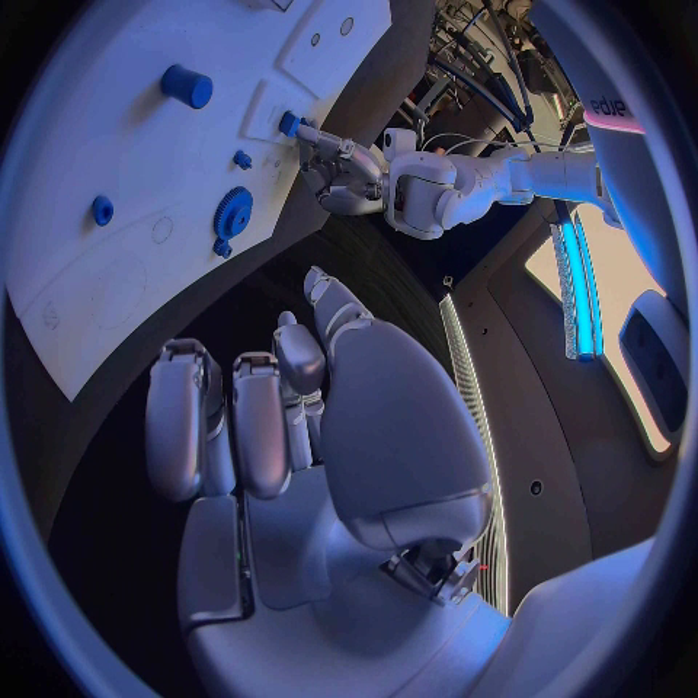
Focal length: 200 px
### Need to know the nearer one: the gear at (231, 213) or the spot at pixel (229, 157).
the spot at pixel (229, 157)

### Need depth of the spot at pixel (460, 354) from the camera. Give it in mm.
1989 millimeters

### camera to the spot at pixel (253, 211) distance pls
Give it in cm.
25.3 centimeters

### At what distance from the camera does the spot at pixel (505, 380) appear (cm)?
140.0 centimeters

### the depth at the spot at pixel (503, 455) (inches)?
44.4 inches

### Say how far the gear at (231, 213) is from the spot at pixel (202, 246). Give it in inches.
2.0 inches

